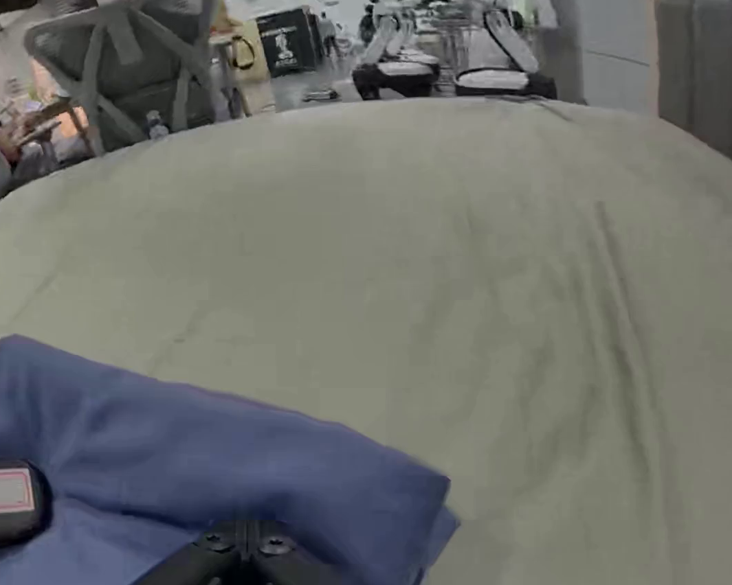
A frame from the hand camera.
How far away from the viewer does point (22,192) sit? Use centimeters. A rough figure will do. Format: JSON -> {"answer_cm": 84}
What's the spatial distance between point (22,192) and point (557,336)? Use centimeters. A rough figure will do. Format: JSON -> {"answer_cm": 132}
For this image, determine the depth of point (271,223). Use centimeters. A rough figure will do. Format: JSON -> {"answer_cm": 36}
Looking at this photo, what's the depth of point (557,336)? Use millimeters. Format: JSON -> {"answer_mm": 223}
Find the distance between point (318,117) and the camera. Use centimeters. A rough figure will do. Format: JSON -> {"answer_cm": 77}
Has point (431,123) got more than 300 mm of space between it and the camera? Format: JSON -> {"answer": true}
